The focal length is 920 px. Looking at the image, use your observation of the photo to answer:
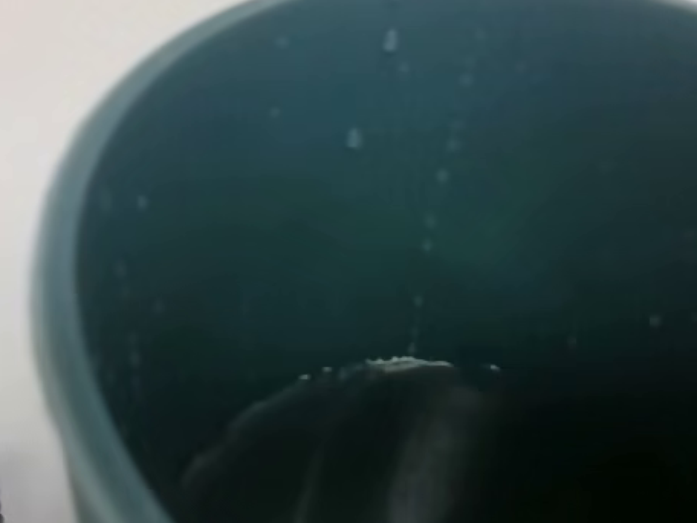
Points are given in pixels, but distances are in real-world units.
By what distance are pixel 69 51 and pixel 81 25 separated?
0.014 m

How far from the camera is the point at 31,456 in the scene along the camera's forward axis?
14.8 centimetres

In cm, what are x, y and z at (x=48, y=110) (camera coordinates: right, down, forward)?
(-7.1, -3.6, 22.0)

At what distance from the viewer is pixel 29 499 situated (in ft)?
0.468

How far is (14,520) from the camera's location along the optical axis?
0.141 m

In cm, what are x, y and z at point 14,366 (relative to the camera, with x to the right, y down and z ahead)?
(-5.8, 1.8, 16.1)

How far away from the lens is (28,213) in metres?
0.193

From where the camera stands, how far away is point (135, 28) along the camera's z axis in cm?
25.3

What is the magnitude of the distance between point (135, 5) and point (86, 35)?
0.073 ft

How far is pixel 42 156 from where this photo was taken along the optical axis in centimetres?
20.7

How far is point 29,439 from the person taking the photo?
0.151 metres

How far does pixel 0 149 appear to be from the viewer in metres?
0.207

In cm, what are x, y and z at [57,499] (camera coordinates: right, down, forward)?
(-4.5, 3.7, 14.4)

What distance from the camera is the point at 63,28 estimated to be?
0.811ft
